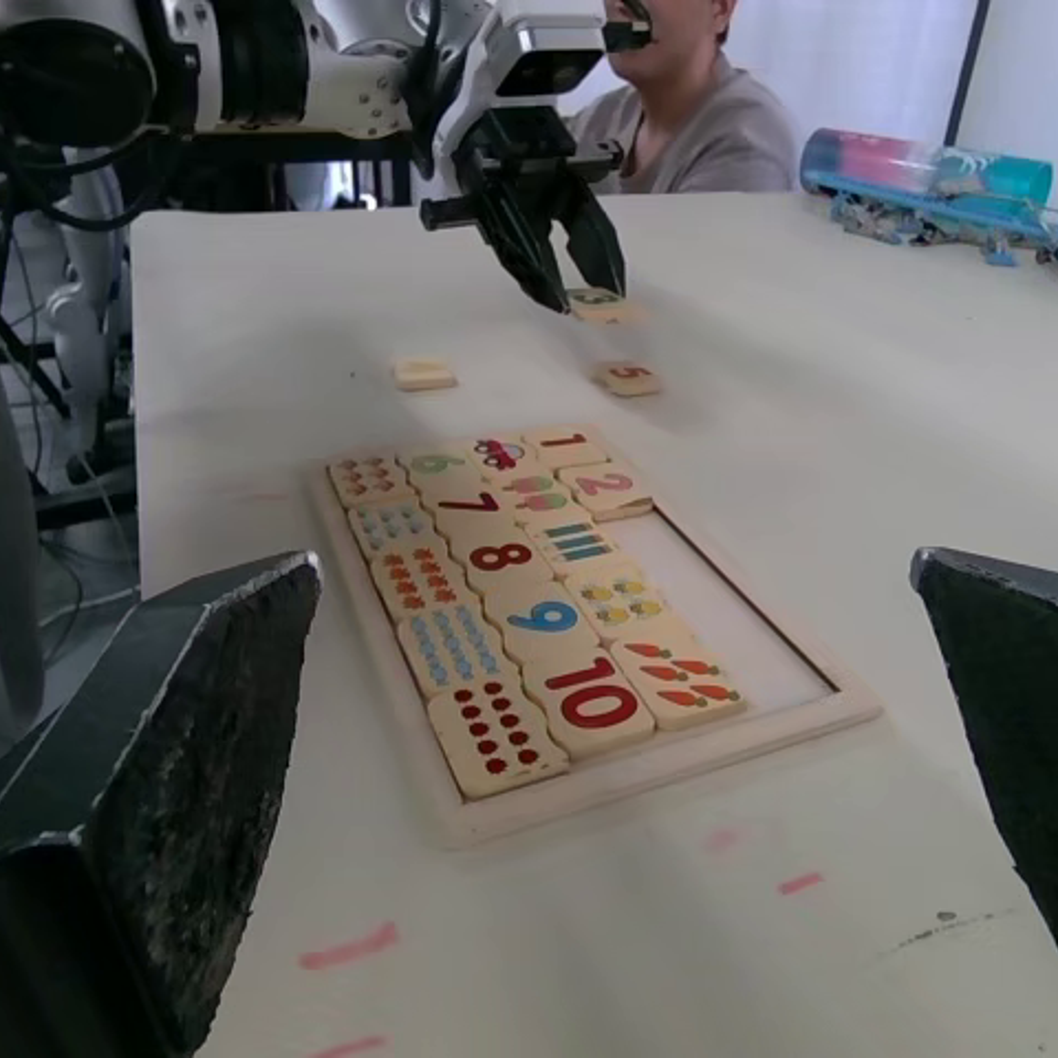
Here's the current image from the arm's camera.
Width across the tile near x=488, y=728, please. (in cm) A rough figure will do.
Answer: 3
